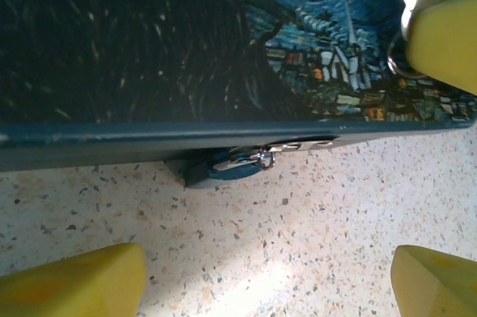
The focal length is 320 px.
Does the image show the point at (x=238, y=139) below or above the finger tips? above
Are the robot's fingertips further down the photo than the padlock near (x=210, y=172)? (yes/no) yes
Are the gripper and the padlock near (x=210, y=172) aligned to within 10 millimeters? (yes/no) no
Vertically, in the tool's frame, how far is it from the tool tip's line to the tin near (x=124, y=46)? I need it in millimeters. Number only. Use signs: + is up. 63
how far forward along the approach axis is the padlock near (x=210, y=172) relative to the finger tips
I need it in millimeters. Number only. 29
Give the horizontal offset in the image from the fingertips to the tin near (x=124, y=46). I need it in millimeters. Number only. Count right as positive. -25
